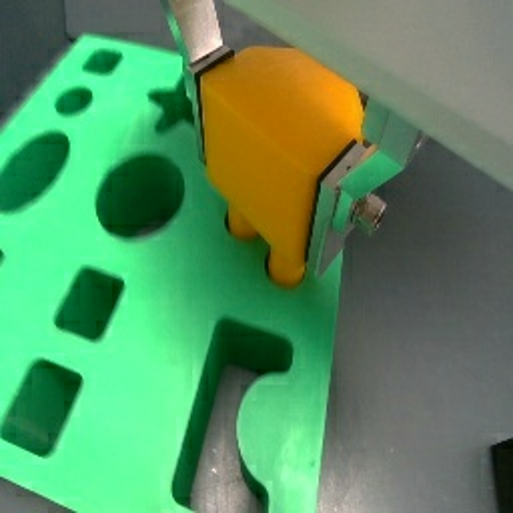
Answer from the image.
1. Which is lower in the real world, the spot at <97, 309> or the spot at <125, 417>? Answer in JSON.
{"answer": "spot at <97, 309>"}
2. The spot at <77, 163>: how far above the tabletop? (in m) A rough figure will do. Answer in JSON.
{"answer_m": 0.05}
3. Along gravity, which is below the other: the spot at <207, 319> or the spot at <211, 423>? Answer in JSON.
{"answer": "spot at <211, 423>"}
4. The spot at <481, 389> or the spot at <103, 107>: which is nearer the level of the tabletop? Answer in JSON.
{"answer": "spot at <481, 389>"}
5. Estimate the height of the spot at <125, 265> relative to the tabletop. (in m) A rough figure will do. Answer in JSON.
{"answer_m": 0.05}
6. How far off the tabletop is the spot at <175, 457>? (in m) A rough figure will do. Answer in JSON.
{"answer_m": 0.05}
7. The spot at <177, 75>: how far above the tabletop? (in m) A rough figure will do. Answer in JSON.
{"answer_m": 0.05}
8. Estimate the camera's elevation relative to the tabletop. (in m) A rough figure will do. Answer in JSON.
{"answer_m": 0.19}
